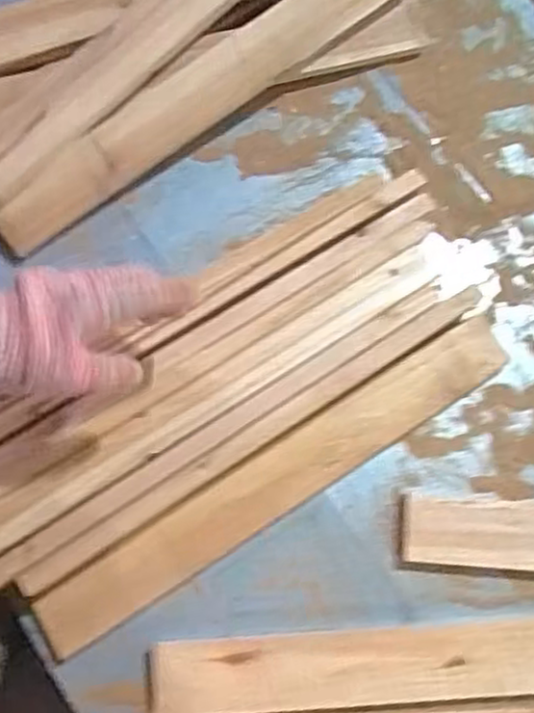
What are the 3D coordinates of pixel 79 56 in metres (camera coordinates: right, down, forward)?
(-0.183, -0.293, 0.681)

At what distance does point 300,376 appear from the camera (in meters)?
0.62

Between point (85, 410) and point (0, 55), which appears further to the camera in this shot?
point (0, 55)

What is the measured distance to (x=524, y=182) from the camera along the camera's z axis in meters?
0.73

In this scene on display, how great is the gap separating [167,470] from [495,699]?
339mm

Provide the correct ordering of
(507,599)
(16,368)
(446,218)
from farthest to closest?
(446,218) > (507,599) > (16,368)

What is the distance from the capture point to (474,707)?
2.008ft

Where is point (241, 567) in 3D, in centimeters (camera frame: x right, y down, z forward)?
(-2.4, 18.9, 64.3)

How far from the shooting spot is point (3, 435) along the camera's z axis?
1.985 ft

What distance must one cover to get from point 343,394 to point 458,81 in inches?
14.46

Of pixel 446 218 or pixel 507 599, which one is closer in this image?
pixel 507 599

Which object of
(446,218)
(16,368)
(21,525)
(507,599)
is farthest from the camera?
(446,218)

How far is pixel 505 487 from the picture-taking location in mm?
675

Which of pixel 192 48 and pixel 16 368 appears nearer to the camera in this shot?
pixel 16 368

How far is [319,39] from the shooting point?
70.6cm

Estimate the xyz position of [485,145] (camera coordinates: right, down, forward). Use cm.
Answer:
(22.8, -22.0, 74.2)

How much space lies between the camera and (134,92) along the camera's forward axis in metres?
0.68

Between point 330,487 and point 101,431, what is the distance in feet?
0.70

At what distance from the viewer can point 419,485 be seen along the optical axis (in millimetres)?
669

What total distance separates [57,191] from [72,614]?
392 mm

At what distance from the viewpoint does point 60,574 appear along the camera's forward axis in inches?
23.13

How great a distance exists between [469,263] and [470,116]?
162 mm

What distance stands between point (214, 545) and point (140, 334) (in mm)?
201
